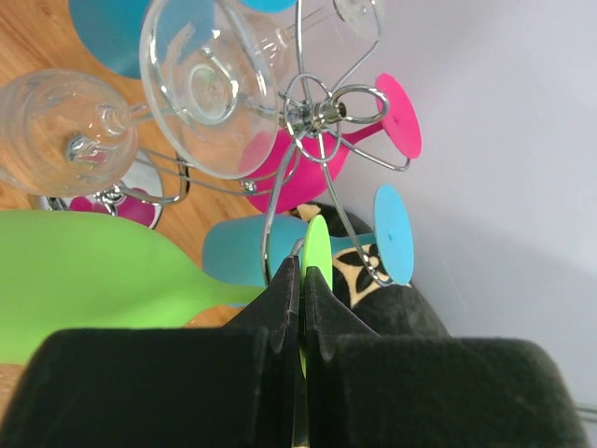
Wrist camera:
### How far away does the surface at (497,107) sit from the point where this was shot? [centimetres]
It's 44.7 centimetres away.

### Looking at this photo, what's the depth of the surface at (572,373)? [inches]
I'd estimate 29.9 inches.

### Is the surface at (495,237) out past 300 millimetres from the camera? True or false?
True

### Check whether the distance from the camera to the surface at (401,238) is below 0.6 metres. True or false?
True

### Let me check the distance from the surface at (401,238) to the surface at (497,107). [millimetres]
My estimate is 280 millimetres.

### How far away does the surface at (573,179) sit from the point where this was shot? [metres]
Maybe 0.473 metres.

